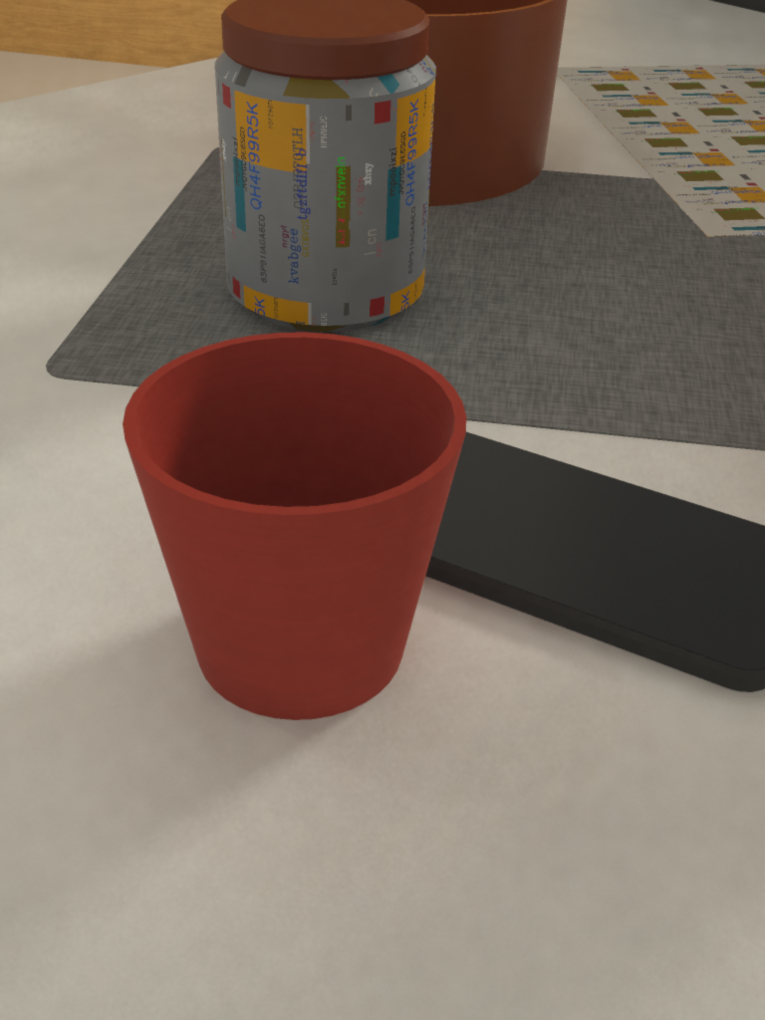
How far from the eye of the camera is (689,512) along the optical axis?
379 mm

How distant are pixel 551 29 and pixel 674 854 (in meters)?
0.450

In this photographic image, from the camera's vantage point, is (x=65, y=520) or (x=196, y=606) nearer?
(x=196, y=606)

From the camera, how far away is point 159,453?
302 millimetres

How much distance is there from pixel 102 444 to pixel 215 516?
172mm

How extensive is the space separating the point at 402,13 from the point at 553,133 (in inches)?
10.86

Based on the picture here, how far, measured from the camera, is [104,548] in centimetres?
36.8

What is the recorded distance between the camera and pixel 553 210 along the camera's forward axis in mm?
604

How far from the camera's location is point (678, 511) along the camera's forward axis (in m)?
0.379

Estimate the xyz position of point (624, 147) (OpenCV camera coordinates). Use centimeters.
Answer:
(14.5, -21.7, 68.8)

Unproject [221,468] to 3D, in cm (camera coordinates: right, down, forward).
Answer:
(-4.6, -1.2, 32.8)

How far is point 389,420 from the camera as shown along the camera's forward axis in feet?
1.055

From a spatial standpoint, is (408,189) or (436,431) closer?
(436,431)

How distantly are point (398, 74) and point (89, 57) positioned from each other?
352.1 cm

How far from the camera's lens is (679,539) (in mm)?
367

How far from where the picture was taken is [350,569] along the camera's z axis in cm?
27.1

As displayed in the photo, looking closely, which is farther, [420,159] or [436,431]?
[420,159]
